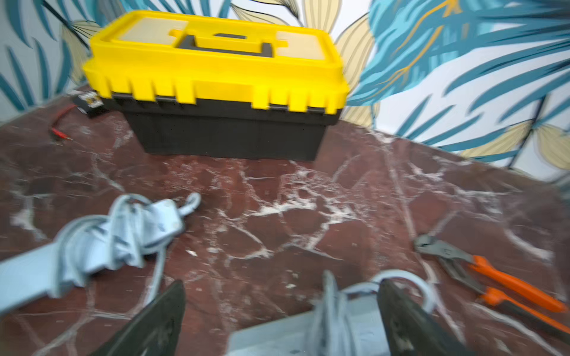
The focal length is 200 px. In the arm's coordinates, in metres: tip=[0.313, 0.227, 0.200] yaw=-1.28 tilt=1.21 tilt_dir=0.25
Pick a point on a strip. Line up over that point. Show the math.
Strip: pixel (92, 244)
Spot straight below the gripper: (267, 332)
Gap right in the picture ~ -0.204 m
Gap up in the picture ~ 0.072 m
Picture right, in the arm's axes = (cos(yaw), sin(yaw)) = (cos(-1.28), sin(-1.28)) = (0.287, -0.958)
Picture up, in the arm's axes = (-sin(yaw), cos(yaw)) = (0.958, 0.287)
Move = gap right * picture right + gap up * picture up = -0.204 * (0.287, -0.958) + 0.072 * (0.958, 0.287) = (0.010, 0.216) m
Target = tip + move = (0.313, 0.227) + (0.010, 0.216) = (0.323, 0.443) m
Length of the move = sqrt(0.010**2 + 0.216**2) = 0.216 m
Lined up before the move (within 0.02 m)? 0.216 >= 0.02, so no
